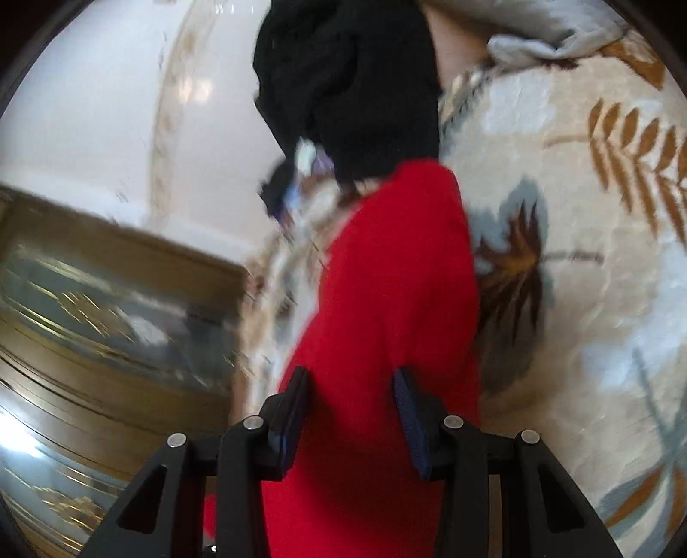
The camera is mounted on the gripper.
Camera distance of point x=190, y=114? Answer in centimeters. 53.0 centimeters
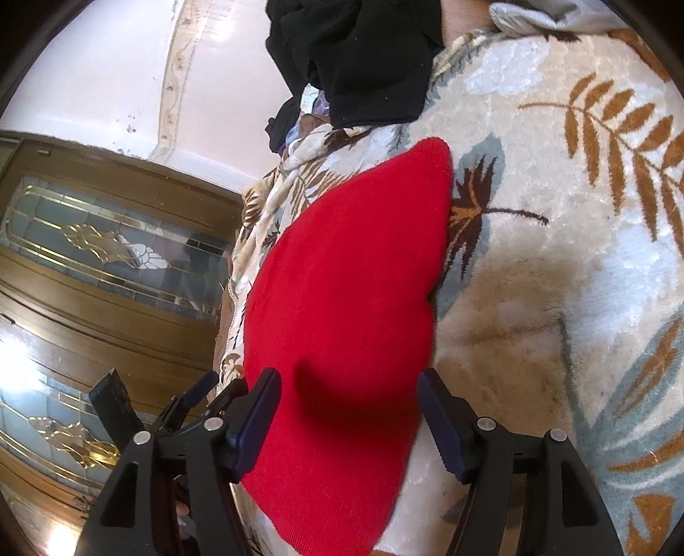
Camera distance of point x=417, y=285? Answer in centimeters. 14.7 centimeters
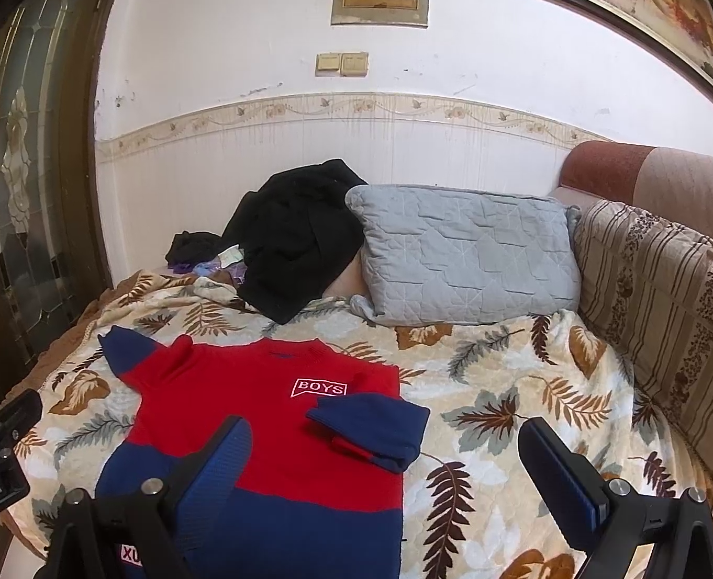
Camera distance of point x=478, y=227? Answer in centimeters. 71.7 centimeters
